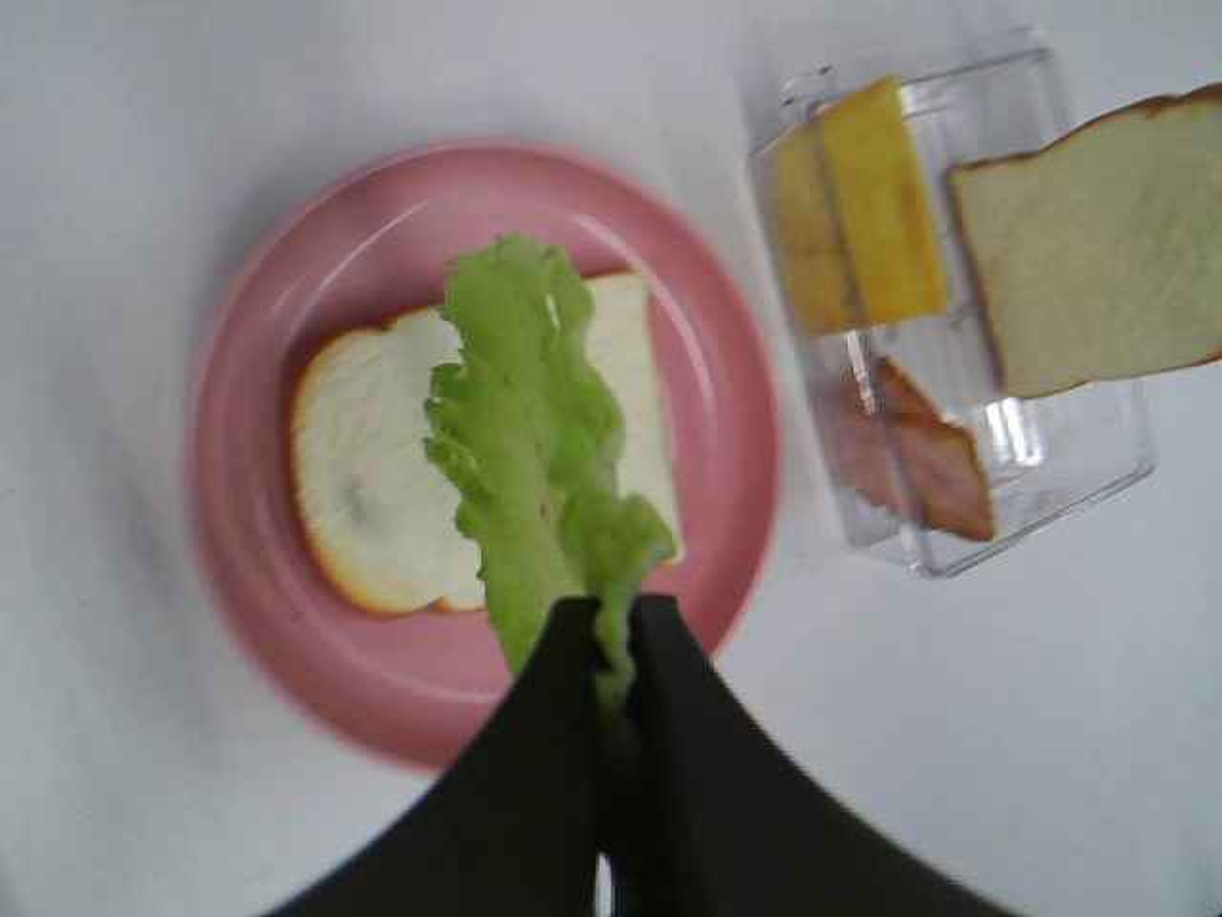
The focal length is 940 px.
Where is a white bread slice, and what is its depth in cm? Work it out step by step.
Location: (1093, 234)
Opposite edges: (1084, 127), (1138, 373)
Span in pixels = √((1138 - 1084)² + (373 - 127)²) = 252 px
True span ≈ 10.1 cm
Depth = focal length × true span / span in pixels = 940 × 10.1 / 252 = 37.7 cm
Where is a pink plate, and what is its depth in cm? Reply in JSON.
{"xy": [409, 686], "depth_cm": 31.9}
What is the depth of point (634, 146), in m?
0.38
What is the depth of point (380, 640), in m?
0.32
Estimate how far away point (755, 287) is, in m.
0.40
